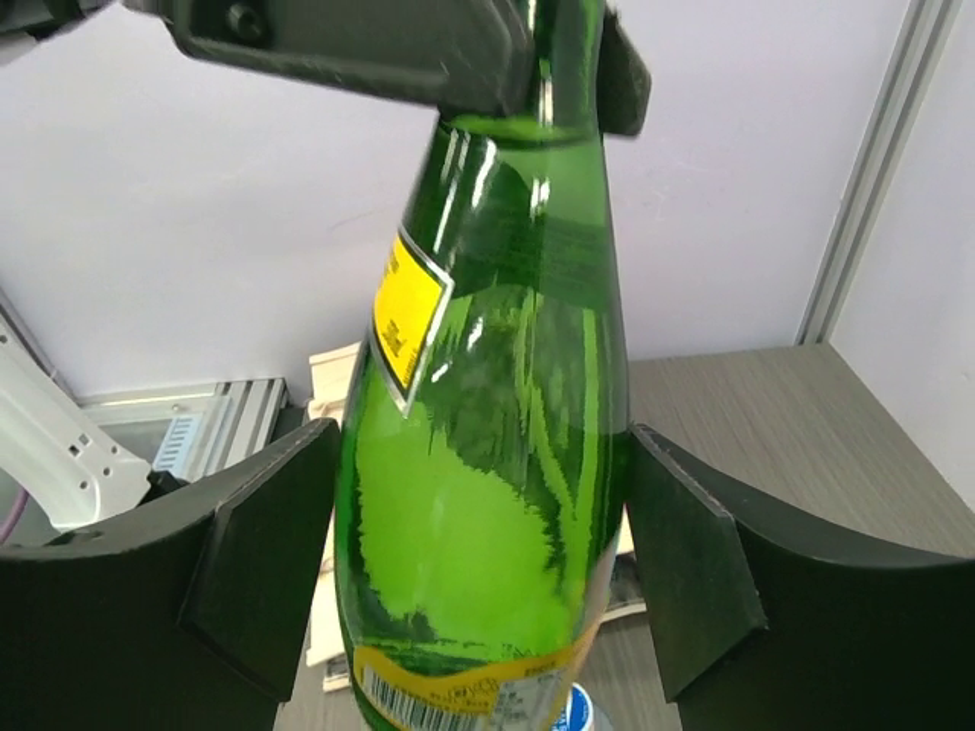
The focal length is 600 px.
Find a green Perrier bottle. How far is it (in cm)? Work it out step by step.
Pixel: (479, 503)
Edge pixels: (361, 353), (626, 376)
Size in pixels = √((626 - 361)² + (376 - 353)²) = 266 px
Physical size ≈ 5.5 cm
Distance = focal length · physical size / size in pixels = 600 · 5.5 / 266 = 12.4 cm
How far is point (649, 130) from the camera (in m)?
0.626
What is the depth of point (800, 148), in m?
0.649
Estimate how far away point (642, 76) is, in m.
0.115
